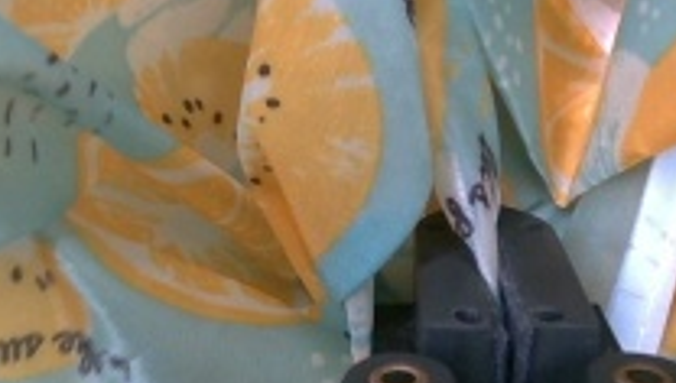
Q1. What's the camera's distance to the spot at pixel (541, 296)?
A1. 0.082 m.

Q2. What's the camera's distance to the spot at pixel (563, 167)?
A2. 0.104 m.

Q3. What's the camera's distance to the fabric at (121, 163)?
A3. 0.124 m.

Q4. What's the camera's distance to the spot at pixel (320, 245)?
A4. 0.096 m.

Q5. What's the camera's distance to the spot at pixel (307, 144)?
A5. 0.092 m.

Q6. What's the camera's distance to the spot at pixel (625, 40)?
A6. 0.092 m.

